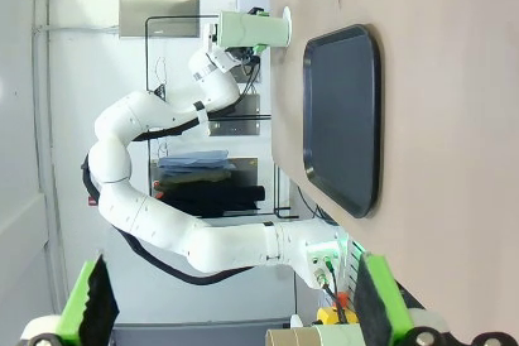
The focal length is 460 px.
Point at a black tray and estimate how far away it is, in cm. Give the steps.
Pixel: (341, 61)
Endpoints: (342, 30), (342, 206)
Size in pixels = 206 - 30 = 176 px
Physical size: about 26.2 cm
Distance from the camera = focal length * physical size / size in pixels = 460 * 26.2 / 176 = 68.5 cm
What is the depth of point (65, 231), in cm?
438.8
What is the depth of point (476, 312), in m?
0.34
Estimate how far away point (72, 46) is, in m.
4.29
